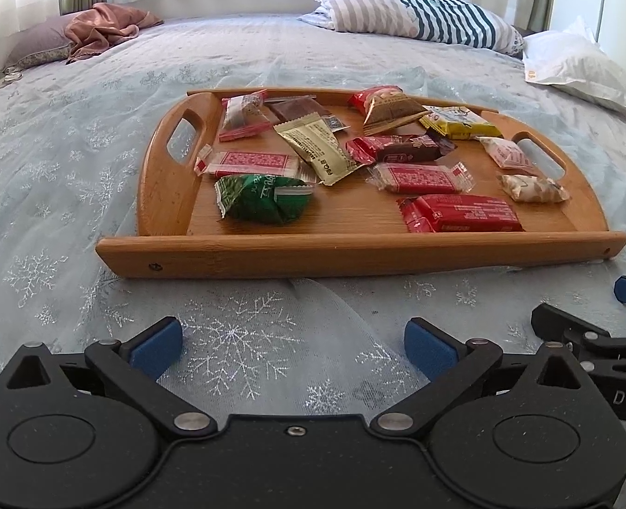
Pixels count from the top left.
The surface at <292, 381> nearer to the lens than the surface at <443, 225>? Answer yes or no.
Yes
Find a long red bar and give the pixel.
<461, 212>
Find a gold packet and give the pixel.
<319, 149>
